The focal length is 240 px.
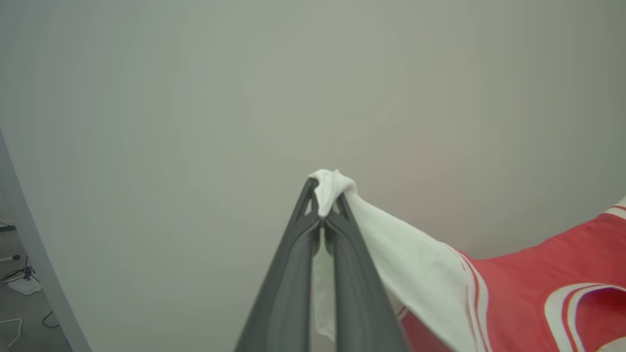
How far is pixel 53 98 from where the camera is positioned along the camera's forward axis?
0.679 ft

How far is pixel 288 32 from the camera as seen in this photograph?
0.829 feet

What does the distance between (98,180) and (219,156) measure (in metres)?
0.124

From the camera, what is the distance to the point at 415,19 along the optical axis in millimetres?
317

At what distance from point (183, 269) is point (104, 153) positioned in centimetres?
15.3

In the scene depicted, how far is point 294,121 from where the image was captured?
0.855 ft

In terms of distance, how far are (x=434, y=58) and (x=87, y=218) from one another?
0.481 m

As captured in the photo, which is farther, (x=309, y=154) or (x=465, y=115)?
(x=465, y=115)

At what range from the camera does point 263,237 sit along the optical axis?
0.294 m

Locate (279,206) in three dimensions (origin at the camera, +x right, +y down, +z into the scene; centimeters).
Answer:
(-4.0, 3.6, 28.6)

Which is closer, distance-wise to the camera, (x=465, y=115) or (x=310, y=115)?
(x=310, y=115)

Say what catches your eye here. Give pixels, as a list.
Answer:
- garment (527, 288)
- floor (32, 308)

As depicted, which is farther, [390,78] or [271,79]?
[390,78]

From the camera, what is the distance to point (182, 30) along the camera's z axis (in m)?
0.257

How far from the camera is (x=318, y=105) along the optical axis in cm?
26.1

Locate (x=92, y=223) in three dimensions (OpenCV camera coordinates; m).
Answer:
(-0.237, 0.052, 0.248)

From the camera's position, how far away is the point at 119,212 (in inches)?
9.86

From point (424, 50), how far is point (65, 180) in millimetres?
462
